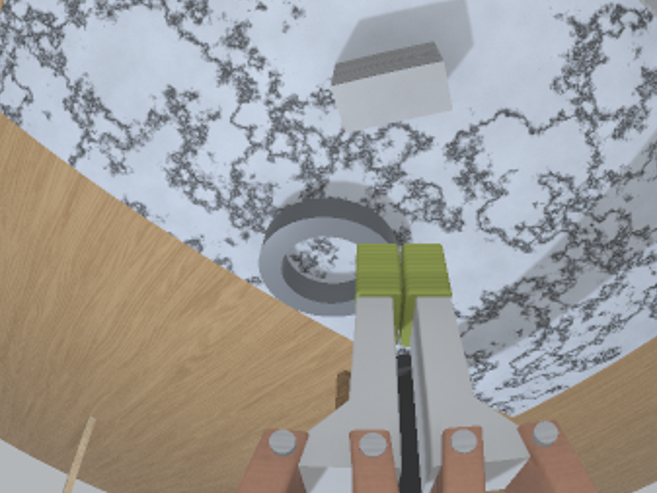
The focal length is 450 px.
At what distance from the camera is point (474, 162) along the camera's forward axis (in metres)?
0.312

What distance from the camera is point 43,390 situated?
2093mm

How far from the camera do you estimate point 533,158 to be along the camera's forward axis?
305 mm

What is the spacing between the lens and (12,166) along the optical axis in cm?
109.6

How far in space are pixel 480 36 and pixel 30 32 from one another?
1.059 ft

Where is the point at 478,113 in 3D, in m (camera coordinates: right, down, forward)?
(0.102, -0.089, 0.286)

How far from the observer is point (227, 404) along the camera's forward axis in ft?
6.105

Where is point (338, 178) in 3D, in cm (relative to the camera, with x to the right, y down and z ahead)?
(0.7, -5.0, 33.0)

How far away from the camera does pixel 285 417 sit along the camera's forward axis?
1901 mm

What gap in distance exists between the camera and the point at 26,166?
1.093 metres

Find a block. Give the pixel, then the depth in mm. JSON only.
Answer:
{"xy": [390, 86], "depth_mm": 239}

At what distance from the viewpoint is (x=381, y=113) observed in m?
0.251
